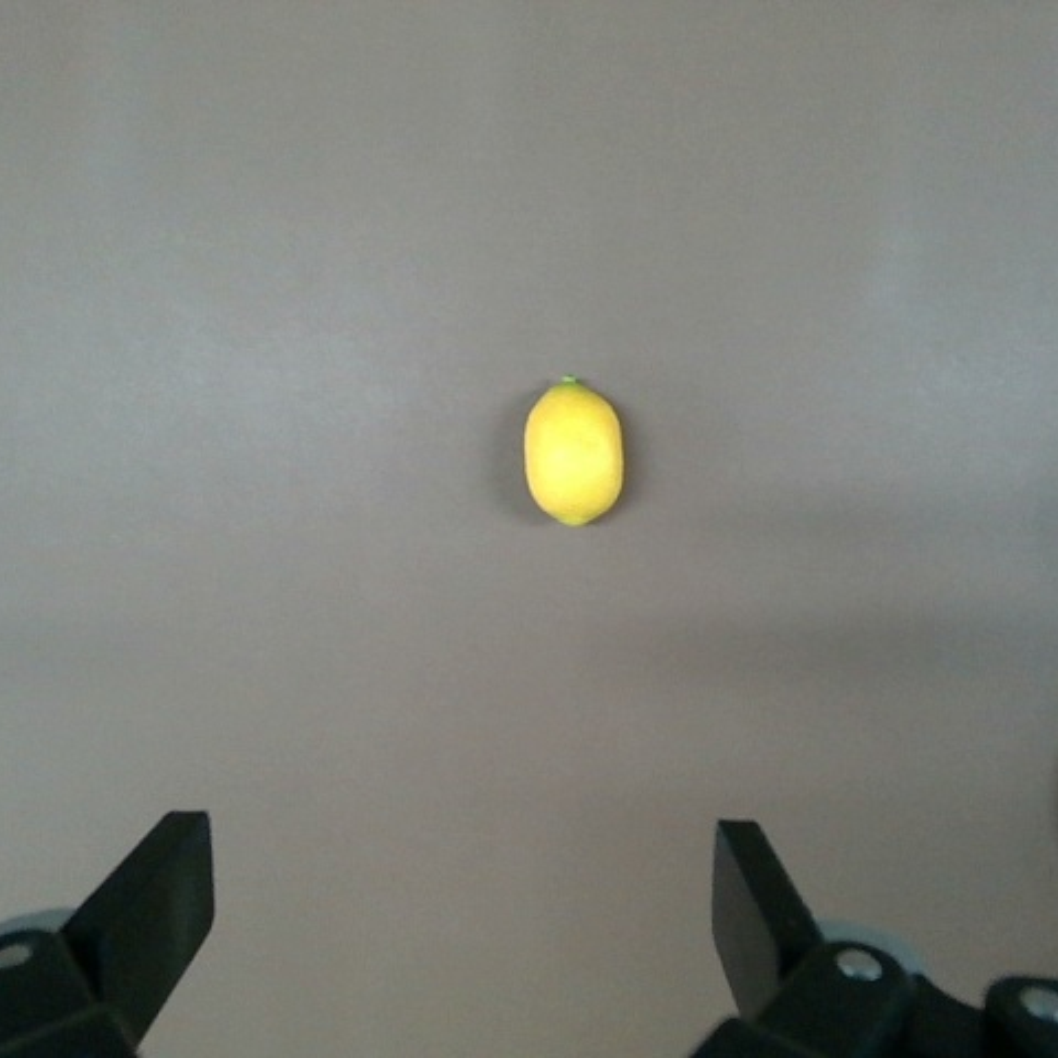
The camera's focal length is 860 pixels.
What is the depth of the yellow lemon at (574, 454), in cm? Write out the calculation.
Real size ≈ 9.4 cm
Opposite edges: (574, 378), (574, 525)
Size in the image = 525 - 378 = 147 px
Depth = focal length × real size / size in the image = 860 × 9.4 / 147 = 55.0 cm
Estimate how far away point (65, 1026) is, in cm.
8.5
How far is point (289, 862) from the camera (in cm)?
60.9
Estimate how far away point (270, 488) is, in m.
0.579
